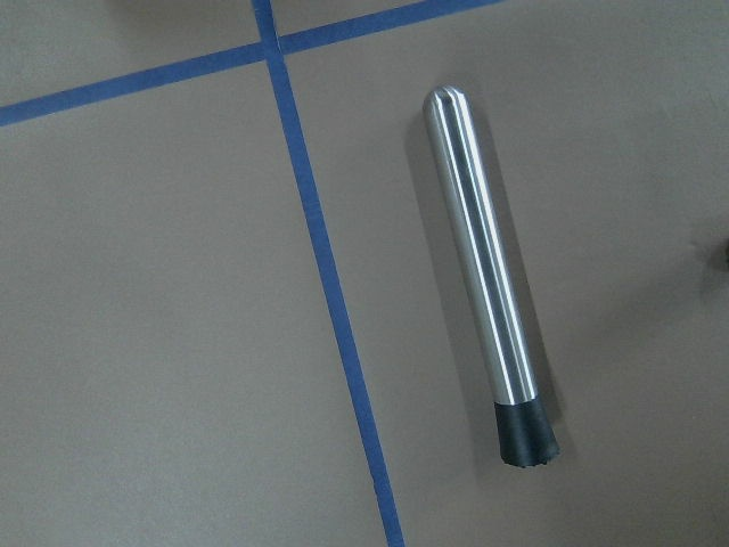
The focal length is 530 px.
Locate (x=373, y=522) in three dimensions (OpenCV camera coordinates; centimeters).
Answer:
(0.5, 14.6, 31.5)

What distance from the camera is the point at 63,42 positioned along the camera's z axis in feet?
0.928

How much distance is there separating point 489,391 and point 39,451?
0.264m

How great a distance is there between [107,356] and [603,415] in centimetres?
28.8

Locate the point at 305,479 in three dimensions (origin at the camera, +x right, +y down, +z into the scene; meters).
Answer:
(-0.035, 0.119, 0.311)

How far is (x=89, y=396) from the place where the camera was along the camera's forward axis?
11.98 inches

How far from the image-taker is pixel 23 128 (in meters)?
0.287

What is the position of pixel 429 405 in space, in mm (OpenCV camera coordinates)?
(38, 75, 307)

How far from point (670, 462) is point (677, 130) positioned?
0.630 ft

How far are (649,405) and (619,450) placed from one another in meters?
0.032

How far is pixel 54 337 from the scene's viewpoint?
30.0cm

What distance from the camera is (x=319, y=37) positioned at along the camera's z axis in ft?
0.933

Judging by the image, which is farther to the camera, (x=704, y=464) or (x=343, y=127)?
(x=704, y=464)

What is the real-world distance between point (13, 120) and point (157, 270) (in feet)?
0.367

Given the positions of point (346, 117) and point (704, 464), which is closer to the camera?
point (346, 117)

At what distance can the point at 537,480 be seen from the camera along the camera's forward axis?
313 mm

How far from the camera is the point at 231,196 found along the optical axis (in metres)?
0.293

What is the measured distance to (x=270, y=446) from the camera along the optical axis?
309mm

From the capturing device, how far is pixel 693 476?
314 mm

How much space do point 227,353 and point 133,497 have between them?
0.340 feet
